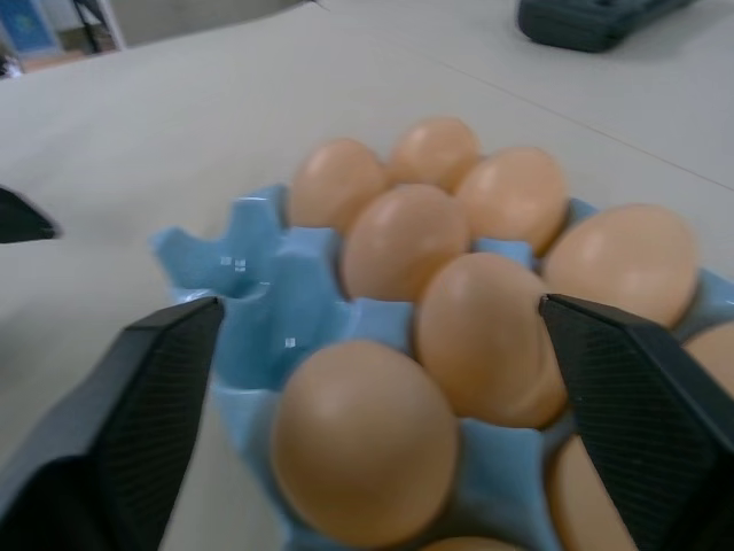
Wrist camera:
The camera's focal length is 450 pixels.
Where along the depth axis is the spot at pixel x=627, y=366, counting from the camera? 7.0 cm.
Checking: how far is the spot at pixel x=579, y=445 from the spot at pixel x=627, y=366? 4.4 cm.
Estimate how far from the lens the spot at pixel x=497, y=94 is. 33.7 cm.
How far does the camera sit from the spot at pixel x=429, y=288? 13.0 cm.
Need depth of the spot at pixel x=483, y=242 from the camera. 15.9 cm.
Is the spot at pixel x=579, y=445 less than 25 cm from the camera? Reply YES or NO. YES.
